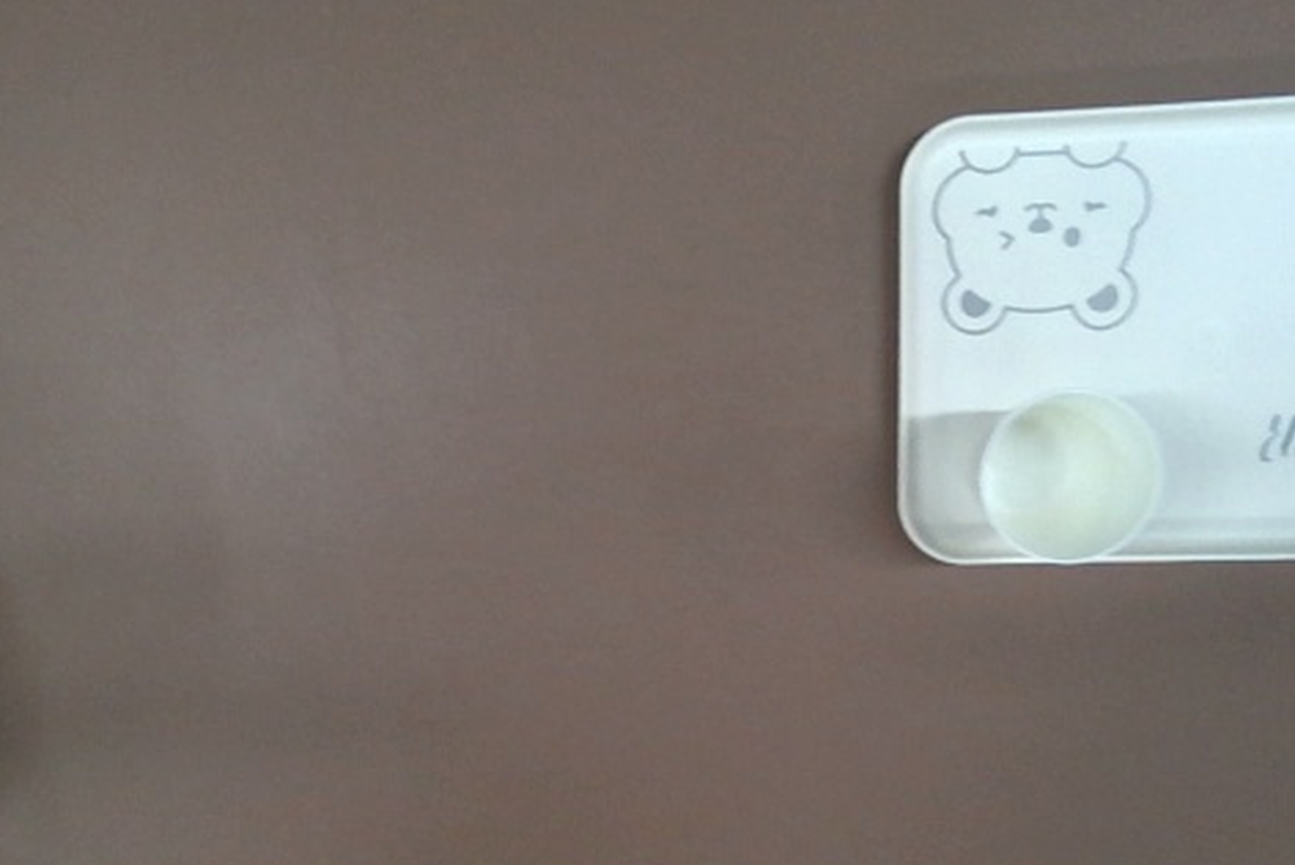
Before I do anything, I need to know how wide the white cup is. -> 3.5in.
Using depth, how far is the white cup near x=1074, y=462 from the tray near x=1189, y=317? -> 3.5in.
How far away does the tray sit from the point where this was shot? -> 20.6in.
